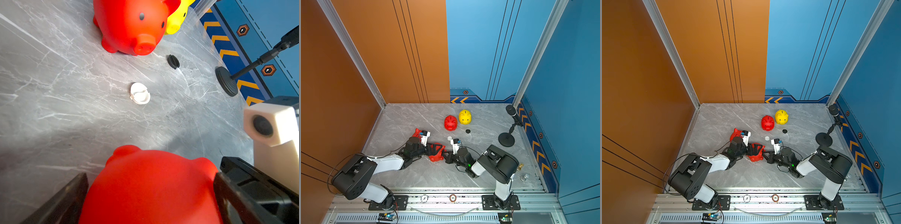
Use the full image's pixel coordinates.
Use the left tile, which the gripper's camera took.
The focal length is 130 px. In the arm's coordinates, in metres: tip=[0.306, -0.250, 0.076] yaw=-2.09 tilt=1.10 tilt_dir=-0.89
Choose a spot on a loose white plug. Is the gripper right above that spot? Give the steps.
Loose white plug: at (139, 93)
Going straight down, the gripper lands at: (152, 180)
Offset right in the image ≈ 0.021 m (measured in the arm's xy plane; from this camera angle, the point appears left of the landing spot)
Offset up in the image ≈ 0.116 m
Image right, in the arm's axes = (cos(yaw), sin(yaw)) = (cos(-2.09), sin(-2.09)) = (-0.496, -0.868)
Image up, in the arm's axes = (-sin(yaw), cos(yaw)) = (0.868, -0.496)
Move = offset right × image right + offset up × image up = 0.021 × (-0.496, -0.868) + 0.116 × (0.868, -0.496) = (0.090, -0.076) m
New position = tip + move = (0.306, -0.250) + (0.090, -0.076) = (0.396, -0.326) m
Length of the move = √(0.090² + (-0.076)²) = 0.118 m
Lined up (within 0.02 m)? 0.118 ≥ 0.02, so no
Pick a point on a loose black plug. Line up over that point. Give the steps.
Loose black plug: at (173, 62)
Going straight down, the gripper lands at: (152, 180)
Offset right in the image ≈ 0.109 m
Offset up in the image ≈ 0.237 m
Image right, in the arm's axes = (cos(yaw), sin(yaw)) = (cos(-2.09), sin(-2.09)) = (-0.496, -0.868)
Image up, in the arm's axes = (-sin(yaw), cos(yaw)) = (0.868, -0.496)
Move = offset right × image right + offset up × image up = 0.109 × (-0.496, -0.868) + 0.237 × (0.868, -0.496) = (0.152, -0.212) m
New position = tip + move = (0.306, -0.250) + (0.152, -0.212) = (0.458, -0.462) m
Length of the move = √(0.152² + (-0.212)²) = 0.261 m
Lined up before moving (within 0.02 m)? 0.261 ≥ 0.02, so no
